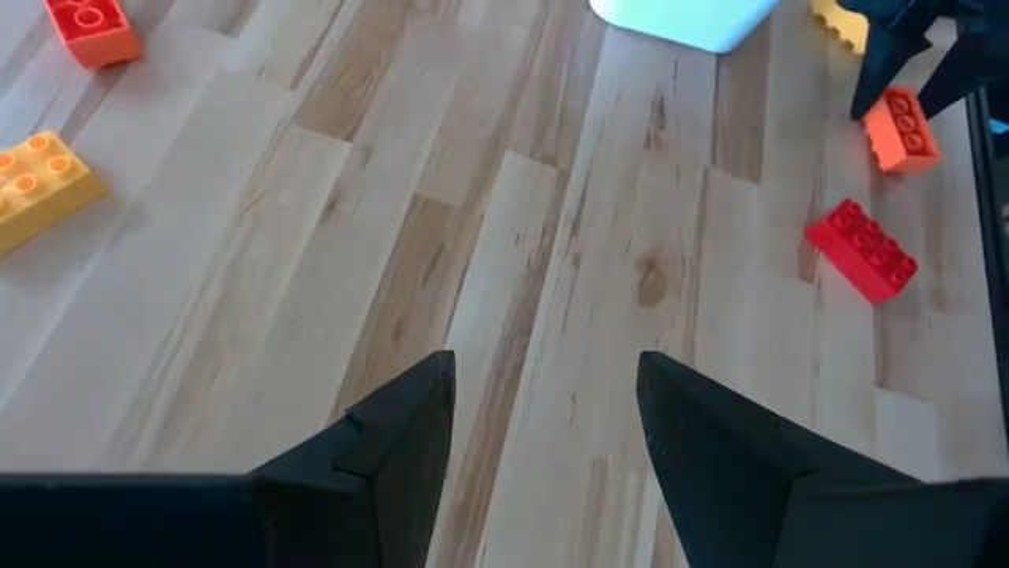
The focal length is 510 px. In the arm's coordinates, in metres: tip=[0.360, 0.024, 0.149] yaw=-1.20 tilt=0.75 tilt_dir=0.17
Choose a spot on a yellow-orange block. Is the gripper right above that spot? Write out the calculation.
Yellow-orange block: at (51, 183)
Spot straight below the gripper: (469, 446)
Offset right in the picture ≈ -0.210 m
Offset up in the picture ≈ 0.116 m
Picture right, in the arm's axes = (cos(yaw), sin(yaw)) = (cos(-1.20), sin(-1.20)) = (0.362, -0.932)
Picture up, in the arm's axes = (-sin(yaw), cos(yaw)) = (0.932, 0.362)
Move = offset right · picture right + offset up · picture up = -0.210 · (0.362, -0.932) + 0.116 · (0.932, 0.362) = (0.032, 0.238) m
Target = tip + move = (0.360, 0.024) + (0.032, 0.238) = (0.392, 0.262) m
Length of the move = √(0.032² + 0.238²) = 0.240 m
Lined up (within 0.02 m)? 0.240 ≥ 0.02, so no
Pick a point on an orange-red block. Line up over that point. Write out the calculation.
Orange-red block: at (100, 38)
Spot straight below the gripper: (469, 446)
Offset right in the picture ≈ -0.211 m
Offset up in the picture ≈ 0.206 m
Picture right, in the arm's axes = (cos(yaw), sin(yaw)) = (cos(-1.20), sin(-1.20)) = (0.362, -0.932)
Picture up, in the arm's axes = (-sin(yaw), cos(yaw)) = (0.932, 0.362)
Move = offset right · picture right + offset up · picture up = -0.211 · (0.362, -0.932) + 0.206 · (0.932, 0.362) = (0.116, 0.271) m
Target = tip + move = (0.360, 0.024) + (0.116, 0.271) = (0.476, 0.295) m
Length of the move = √(0.116² + 0.271²) = 0.295 m
Already lined up (within 0.02 m)? 0.295 ≥ 0.02, so no
